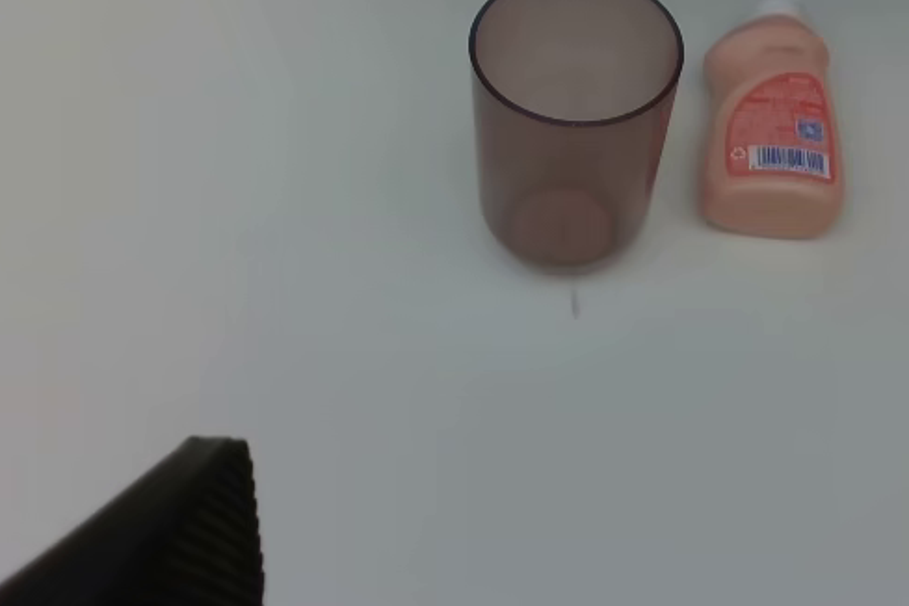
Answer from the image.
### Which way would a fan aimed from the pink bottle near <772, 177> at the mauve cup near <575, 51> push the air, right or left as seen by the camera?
Left.

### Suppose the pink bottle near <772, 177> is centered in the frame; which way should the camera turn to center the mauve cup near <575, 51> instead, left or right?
Left.

